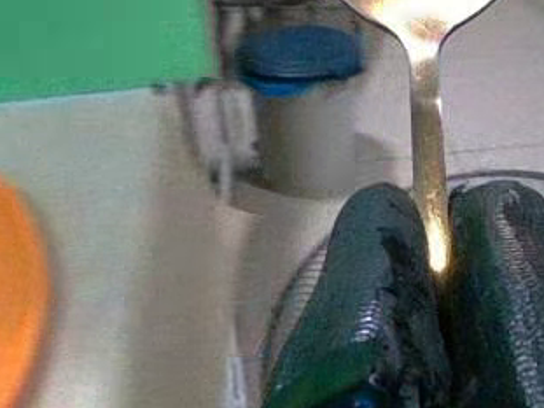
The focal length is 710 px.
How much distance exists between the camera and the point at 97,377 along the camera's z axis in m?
0.276

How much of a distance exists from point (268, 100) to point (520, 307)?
3.744 ft

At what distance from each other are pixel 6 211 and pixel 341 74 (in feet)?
2.929

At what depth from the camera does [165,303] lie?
0.342 metres

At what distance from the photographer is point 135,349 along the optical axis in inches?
11.68

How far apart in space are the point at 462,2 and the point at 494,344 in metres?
0.070

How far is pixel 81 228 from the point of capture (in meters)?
0.345

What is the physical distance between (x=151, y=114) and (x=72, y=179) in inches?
2.55

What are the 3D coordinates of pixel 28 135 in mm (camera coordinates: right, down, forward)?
(-132, -39, 418)

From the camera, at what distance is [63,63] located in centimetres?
42.9

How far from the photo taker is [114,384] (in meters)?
0.277

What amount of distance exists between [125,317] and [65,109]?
0.180m

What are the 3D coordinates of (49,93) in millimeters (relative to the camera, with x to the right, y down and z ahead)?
(-128, -66, 439)

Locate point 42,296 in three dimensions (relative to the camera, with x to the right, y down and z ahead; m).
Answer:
(-0.086, 0.035, 0.293)

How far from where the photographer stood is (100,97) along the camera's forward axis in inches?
17.39

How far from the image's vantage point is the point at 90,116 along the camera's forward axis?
1.394ft

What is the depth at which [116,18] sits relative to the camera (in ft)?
1.353
